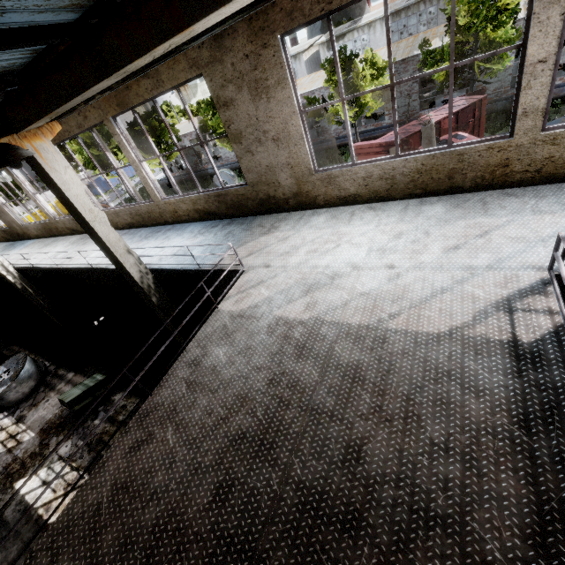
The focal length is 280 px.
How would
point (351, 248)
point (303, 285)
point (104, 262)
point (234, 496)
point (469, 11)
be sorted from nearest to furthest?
point (234, 496) < point (303, 285) < point (351, 248) < point (104, 262) < point (469, 11)

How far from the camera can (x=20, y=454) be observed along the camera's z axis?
9.70m

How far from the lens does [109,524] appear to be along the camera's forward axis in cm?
307

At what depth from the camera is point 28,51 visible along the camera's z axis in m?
7.31

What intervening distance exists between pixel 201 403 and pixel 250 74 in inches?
249

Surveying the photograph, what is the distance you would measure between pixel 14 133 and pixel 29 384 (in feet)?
36.6

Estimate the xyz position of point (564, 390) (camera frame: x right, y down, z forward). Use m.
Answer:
(2.66, 1.02, 2.67)

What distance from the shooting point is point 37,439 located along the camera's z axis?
9.98 metres

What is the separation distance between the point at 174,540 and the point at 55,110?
6.18m

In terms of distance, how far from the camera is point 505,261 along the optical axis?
407cm

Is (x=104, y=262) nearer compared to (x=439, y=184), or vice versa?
(x=439, y=184)

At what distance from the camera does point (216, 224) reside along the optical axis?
29.1 feet

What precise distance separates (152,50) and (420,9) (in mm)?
46931

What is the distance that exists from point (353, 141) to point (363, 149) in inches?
373

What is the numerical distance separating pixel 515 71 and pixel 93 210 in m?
37.3

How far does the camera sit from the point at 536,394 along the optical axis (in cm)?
272

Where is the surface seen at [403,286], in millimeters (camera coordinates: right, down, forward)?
(1851, 61, 4340)

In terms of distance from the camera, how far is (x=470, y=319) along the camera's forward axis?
3.55m

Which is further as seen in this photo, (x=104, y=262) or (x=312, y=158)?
(x=104, y=262)

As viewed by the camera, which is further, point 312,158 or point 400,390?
point 312,158

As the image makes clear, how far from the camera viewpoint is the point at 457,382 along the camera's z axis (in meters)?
3.03

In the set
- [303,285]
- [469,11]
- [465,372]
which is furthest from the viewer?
[469,11]

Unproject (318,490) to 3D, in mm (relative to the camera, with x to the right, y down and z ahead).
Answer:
(341, 1984, 2695)
